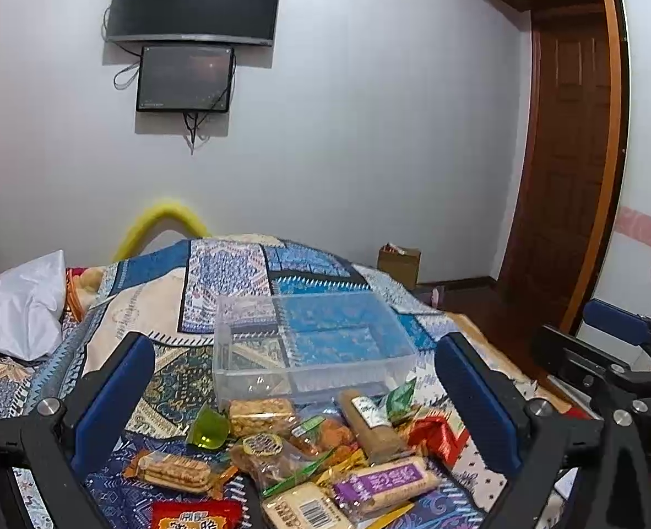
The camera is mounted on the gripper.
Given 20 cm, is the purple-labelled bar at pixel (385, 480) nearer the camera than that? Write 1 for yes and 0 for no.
0

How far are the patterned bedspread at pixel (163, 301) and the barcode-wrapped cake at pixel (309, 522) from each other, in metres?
0.458

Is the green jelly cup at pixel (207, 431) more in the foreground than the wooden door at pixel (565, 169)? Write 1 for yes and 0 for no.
1

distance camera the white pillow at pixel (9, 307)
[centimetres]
58.4

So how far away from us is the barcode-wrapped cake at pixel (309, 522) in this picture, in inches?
8.5

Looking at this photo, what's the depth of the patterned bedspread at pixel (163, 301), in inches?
21.7

